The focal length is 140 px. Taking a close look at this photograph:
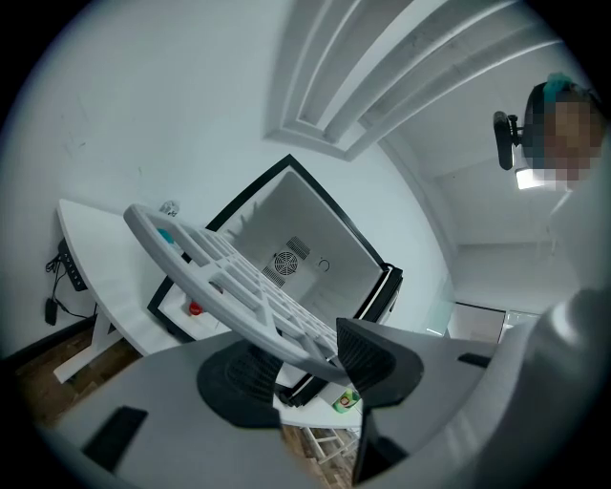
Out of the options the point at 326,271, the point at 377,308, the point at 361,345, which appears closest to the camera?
the point at 361,345

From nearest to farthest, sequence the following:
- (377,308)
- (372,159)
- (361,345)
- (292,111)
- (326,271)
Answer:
(361,345) → (377,308) → (326,271) → (292,111) → (372,159)

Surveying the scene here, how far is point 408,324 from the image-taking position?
1.15m

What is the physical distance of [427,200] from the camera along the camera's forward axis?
1.57 meters

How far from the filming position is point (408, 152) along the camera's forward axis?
143.5 centimetres

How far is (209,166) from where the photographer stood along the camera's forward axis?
0.54 m

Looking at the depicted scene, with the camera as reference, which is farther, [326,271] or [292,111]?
[292,111]

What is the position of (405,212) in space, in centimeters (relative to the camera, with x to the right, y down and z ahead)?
(90.9, -30.9, 123.6)

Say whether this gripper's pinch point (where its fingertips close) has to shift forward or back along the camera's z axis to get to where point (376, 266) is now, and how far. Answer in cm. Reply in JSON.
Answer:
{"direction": "forward", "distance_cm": 26.2}

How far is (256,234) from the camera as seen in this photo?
0.40m

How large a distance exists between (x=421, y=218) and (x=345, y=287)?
156.3cm

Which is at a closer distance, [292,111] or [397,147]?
[292,111]

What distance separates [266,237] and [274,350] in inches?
14.54

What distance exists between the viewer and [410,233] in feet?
4.09

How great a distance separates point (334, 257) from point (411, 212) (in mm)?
1320

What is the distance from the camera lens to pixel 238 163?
610 millimetres

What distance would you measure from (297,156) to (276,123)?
267mm

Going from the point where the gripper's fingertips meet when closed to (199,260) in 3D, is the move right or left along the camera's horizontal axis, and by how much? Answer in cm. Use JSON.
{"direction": "left", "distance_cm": 9.3}

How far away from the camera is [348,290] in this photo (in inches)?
16.40

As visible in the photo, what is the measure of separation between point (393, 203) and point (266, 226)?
1192mm

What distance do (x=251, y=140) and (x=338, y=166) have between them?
0.58 meters

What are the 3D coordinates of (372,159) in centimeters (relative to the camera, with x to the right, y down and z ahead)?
(54.7, -76.2, 111.7)

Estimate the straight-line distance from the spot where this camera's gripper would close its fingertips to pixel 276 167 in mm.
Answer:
280

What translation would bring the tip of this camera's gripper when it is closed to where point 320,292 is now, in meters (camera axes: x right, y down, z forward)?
(0.022, 0.110, 0.361)

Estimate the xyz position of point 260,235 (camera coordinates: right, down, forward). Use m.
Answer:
(-0.149, -0.026, 0.404)

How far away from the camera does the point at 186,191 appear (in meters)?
0.49
